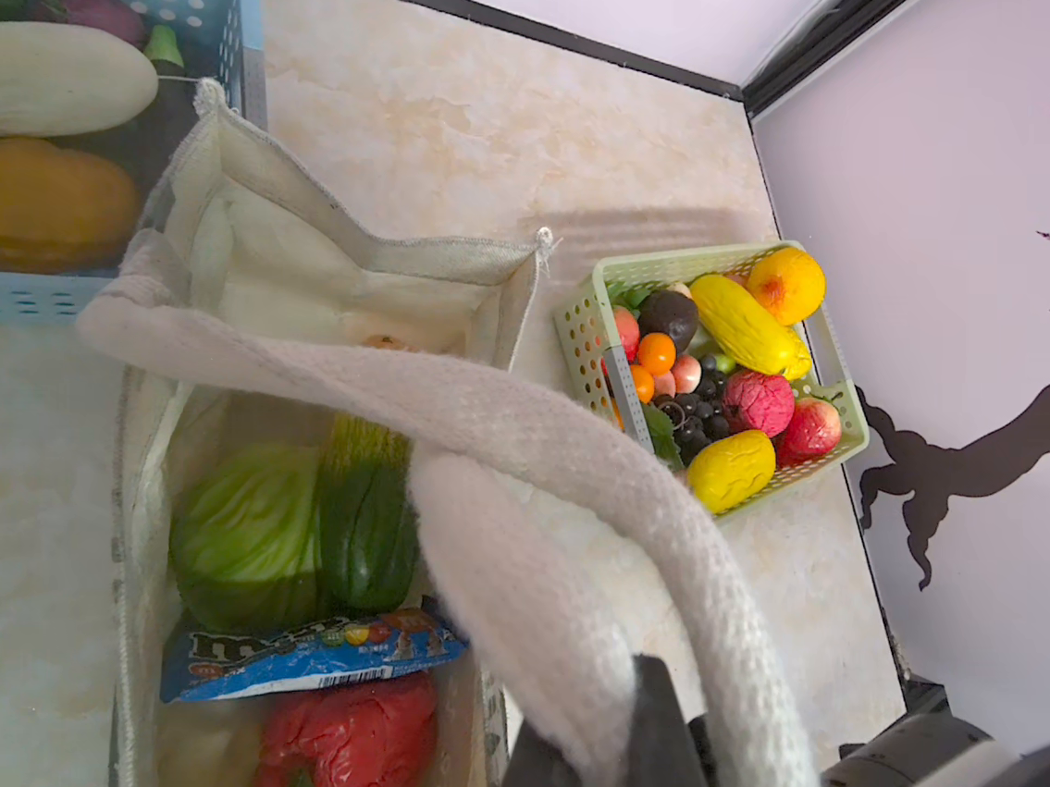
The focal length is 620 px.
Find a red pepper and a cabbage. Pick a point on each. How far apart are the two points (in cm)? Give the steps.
Red pepper: at (345, 739), depth ~ 26.6 cm
Cabbage: at (246, 516), depth ~ 30.0 cm
Offset across the image ~ 10.2 cm
Depth offset = 30.0 - 26.6 = 3.4 cm
Distance = sqrt(offset across the image**2 + depth offset**2) = sqrt(10.2**2 + 3.4**2) = 10.8 cm
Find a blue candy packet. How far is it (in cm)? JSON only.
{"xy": [339, 650], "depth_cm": 27.4}
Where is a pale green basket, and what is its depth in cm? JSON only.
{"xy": [598, 369], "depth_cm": 48.8}
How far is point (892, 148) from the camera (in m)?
0.730
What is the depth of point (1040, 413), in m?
0.624
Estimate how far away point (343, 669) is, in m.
0.273
